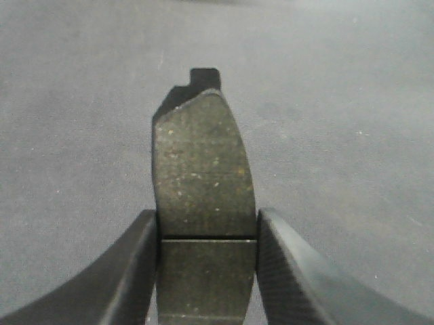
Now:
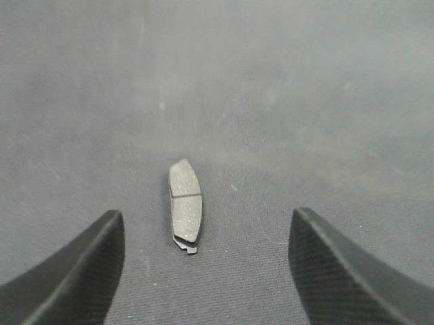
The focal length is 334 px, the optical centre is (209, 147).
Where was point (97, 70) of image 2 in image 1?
[113, 93]
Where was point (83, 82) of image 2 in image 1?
[97, 103]
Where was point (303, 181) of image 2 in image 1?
[315, 221]
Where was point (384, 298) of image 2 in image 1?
on the gripper
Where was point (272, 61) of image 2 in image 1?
[286, 102]
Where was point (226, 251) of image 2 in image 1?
hidden
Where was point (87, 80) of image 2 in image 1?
[101, 101]
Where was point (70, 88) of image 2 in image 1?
[83, 107]
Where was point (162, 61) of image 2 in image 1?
hidden
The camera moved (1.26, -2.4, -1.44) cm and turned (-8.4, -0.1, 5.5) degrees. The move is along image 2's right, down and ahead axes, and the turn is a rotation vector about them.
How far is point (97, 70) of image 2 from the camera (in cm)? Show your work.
Same point in image 1: (113, 93)
Lens distortion: small
Corrected for the turn = (113, 93) rotated by (8.4, 0.1, -5.5) degrees = (103, 51)
Shift in y = 51 − 70 = -19 px
Pixels from centre = 51 − 147 = -96 px
Depth = (focal length × move down − pixels from centre × move ahead) / shift = (334 × (-2.4) − (-96) × (-1.44)) / (-19) = (-801.6 − 138.24) / (-19) = -939.84 / (-19) = 49.5 cm
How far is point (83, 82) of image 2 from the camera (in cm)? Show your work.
Same point in image 1: (97, 103)
Lens distortion: small
Corrected for the turn = (97, 103) rotated by (8.4, 0.1, -5.5) degrees = (88, 63)
Shift in y = 63 − 82 = -19 px
Pixels from centre = 63 − 147 = -84 px
Depth = (focal length × move down − pixels from centre × move ahead) / shift = (334 × (-2.4) − (-84) × (-1.44)) / (-19) = (-801.6 − 120.96) / (-19) = -922.56 / (-19) = 48.6 cm
